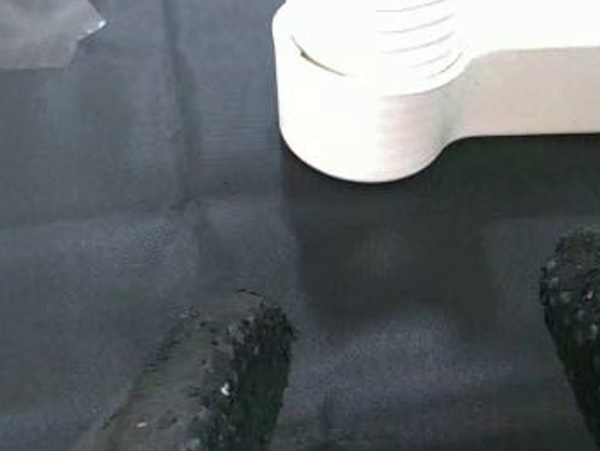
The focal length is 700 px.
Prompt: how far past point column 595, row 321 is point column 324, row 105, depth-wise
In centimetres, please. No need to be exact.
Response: 12

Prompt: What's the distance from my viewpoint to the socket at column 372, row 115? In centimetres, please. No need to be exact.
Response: 20

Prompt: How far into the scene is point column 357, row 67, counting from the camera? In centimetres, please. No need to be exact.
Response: 19

